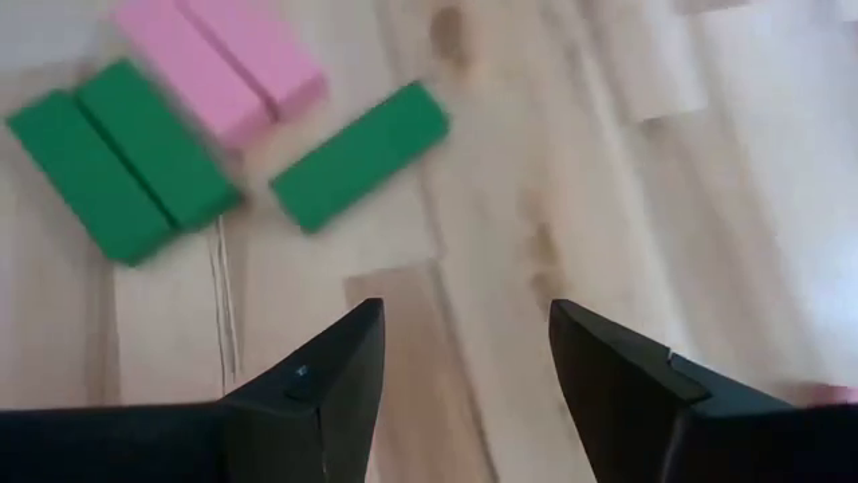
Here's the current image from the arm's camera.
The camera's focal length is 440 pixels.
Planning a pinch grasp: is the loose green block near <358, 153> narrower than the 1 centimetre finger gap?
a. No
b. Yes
a

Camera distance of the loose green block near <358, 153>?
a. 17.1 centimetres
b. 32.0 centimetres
a

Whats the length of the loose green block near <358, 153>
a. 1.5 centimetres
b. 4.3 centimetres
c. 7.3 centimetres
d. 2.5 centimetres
c

